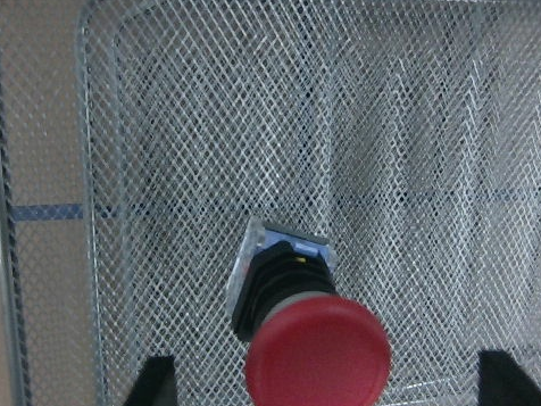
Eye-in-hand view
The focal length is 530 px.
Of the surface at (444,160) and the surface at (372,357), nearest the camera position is the surface at (372,357).
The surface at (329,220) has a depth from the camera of 335mm.
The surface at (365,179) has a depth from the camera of 332mm.
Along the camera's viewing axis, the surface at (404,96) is 320mm out.
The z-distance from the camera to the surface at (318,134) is 323mm.
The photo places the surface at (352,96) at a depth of 318mm.
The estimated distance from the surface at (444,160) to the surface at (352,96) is 73mm.
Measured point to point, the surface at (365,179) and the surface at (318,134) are 41mm apart.
